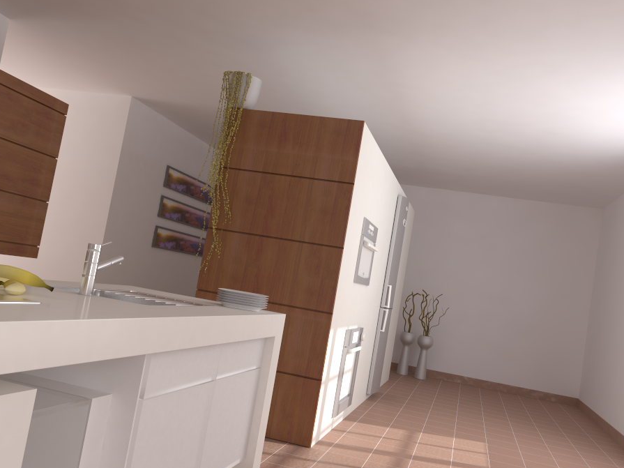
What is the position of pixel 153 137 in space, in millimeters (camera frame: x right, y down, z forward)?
(-1719, -1041, 6722)

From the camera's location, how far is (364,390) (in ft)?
17.9

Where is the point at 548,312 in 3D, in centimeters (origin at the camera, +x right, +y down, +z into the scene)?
(301, 100, 782)

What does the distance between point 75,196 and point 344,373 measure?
137 inches

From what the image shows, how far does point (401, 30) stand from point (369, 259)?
176 centimetres

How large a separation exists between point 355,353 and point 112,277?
2.95m

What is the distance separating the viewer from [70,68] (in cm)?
559

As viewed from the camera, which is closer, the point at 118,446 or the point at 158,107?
the point at 118,446

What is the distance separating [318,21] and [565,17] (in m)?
1.38

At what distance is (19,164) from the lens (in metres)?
4.38

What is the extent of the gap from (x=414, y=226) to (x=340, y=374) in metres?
4.48

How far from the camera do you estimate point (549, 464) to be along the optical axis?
4.26m

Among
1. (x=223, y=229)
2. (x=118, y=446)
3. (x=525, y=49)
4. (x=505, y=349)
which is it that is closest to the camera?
(x=118, y=446)

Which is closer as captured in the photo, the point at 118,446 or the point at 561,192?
the point at 118,446

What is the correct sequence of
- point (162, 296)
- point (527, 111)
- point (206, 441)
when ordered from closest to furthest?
point (206, 441) → point (162, 296) → point (527, 111)

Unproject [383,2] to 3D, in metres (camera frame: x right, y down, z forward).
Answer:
(0.38, -1.24, 3.29)

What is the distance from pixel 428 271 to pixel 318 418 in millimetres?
4764

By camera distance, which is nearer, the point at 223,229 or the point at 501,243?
the point at 223,229

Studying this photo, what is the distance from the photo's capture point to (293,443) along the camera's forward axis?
3685 mm

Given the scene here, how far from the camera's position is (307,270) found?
3786 mm

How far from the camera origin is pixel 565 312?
25.5 feet

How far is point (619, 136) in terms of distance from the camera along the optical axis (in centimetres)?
482

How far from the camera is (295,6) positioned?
353 centimetres
